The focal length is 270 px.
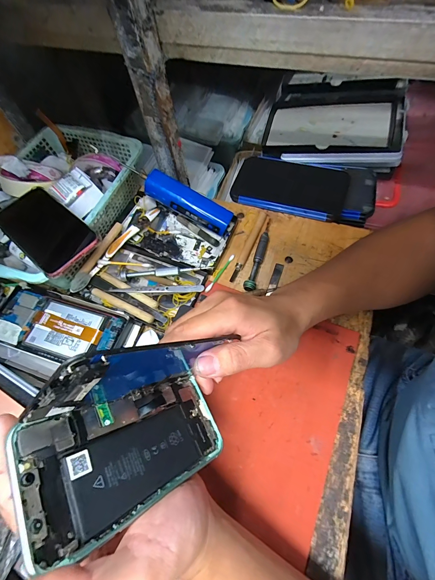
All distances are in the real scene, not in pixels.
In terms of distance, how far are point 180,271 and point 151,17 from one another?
10.20 inches

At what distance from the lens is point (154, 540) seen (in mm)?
150

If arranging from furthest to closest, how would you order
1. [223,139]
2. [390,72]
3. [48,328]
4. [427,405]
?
[223,139]
[48,328]
[427,405]
[390,72]

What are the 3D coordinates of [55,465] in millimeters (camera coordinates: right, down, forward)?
(-91, 98, 154)

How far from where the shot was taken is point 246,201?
43.3 cm

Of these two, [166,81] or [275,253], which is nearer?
[166,81]

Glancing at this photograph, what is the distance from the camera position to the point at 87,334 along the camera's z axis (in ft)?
1.086

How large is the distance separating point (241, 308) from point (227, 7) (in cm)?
27.1

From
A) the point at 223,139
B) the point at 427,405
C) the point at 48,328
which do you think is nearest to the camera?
the point at 427,405

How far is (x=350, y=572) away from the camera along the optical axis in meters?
0.358

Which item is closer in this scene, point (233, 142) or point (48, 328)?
point (48, 328)

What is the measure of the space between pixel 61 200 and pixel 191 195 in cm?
18.0

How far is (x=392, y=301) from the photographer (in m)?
0.315

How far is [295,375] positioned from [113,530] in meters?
0.221

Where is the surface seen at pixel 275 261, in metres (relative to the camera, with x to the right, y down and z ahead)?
(0.083, -0.040, 0.390)

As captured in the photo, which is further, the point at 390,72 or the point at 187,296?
the point at 187,296

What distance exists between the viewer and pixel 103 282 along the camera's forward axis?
381mm

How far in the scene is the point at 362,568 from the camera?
14.05 inches

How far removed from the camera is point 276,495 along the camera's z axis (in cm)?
26.4

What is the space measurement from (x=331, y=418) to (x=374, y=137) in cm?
41.6

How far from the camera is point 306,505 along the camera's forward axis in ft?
0.855

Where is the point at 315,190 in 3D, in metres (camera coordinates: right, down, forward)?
(0.163, -0.166, 0.459)

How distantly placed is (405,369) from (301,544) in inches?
12.69
